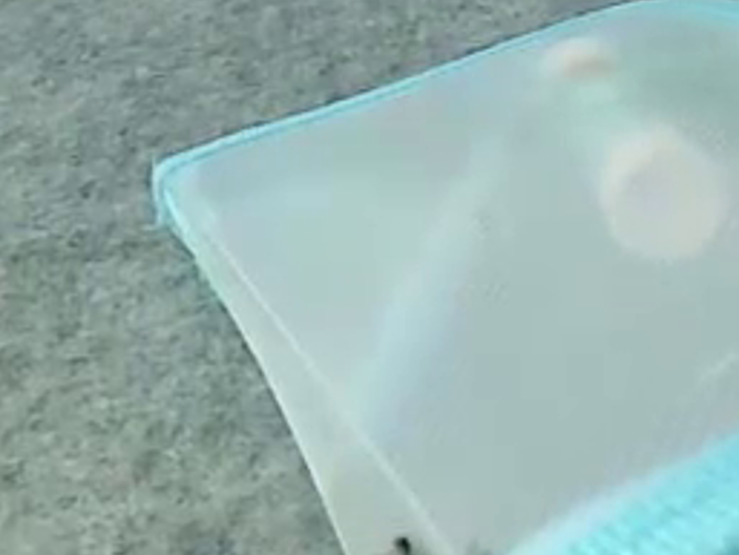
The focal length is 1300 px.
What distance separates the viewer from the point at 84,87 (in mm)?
356

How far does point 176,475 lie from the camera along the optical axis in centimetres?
25.3

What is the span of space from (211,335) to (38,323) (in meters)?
0.043

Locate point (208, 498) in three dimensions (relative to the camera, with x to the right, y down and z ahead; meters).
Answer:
(-0.030, 0.041, 0.247)

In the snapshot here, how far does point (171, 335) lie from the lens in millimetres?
281

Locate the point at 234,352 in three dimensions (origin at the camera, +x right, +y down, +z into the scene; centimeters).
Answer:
(-2.7, 1.5, 27.2)

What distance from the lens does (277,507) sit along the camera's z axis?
0.240 meters

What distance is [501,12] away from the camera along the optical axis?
33.2 centimetres

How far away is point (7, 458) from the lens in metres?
0.269

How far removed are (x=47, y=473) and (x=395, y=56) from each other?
13.4cm

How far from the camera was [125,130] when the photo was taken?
33.8 centimetres

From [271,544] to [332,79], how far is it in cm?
13.7

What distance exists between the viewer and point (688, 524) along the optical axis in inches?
3.96

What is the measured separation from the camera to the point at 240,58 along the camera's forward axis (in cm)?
34.7

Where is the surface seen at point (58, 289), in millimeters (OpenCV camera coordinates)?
(-68, 3, 301)
